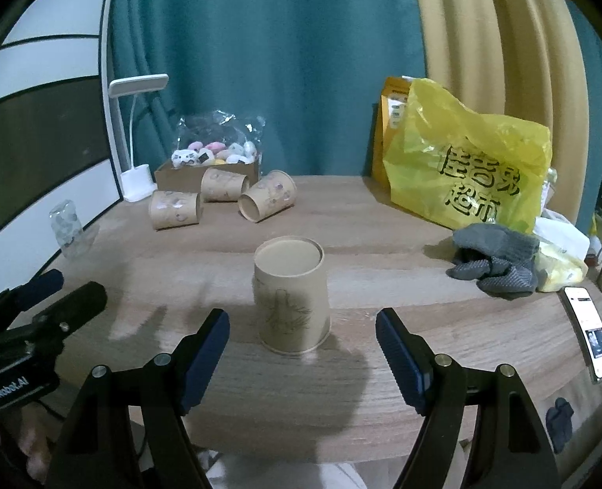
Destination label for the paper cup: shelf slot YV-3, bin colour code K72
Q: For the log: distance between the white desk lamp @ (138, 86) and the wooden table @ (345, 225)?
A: Around 55.6 cm.
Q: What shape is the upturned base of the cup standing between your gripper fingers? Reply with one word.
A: Round
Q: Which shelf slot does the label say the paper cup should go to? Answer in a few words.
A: Shelf slot YV-3
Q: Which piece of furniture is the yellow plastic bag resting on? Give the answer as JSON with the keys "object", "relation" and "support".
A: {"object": "yellow plastic bag", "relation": "on", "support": "table"}
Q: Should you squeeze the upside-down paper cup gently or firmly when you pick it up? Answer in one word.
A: Gently
